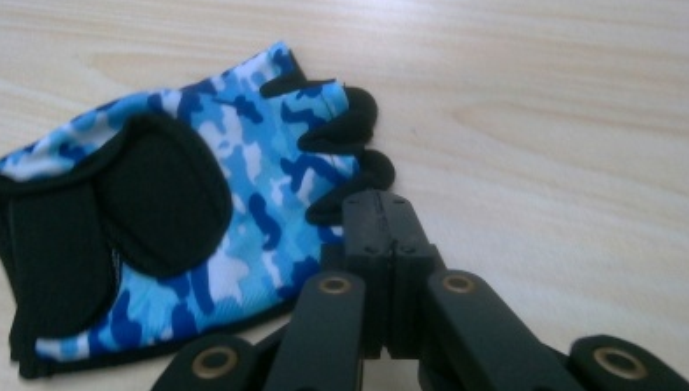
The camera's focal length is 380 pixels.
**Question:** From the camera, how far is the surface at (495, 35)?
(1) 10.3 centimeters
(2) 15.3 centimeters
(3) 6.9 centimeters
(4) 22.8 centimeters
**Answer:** 2

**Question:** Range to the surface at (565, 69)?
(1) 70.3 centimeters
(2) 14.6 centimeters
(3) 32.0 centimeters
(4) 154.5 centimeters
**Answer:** 2

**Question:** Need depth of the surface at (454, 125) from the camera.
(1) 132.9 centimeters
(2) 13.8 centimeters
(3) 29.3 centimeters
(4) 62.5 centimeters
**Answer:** 2

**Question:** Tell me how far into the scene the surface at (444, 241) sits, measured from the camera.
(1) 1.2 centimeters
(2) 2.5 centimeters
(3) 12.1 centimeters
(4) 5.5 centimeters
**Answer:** 3

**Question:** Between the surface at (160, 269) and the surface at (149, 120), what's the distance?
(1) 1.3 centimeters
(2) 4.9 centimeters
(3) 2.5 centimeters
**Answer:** 2

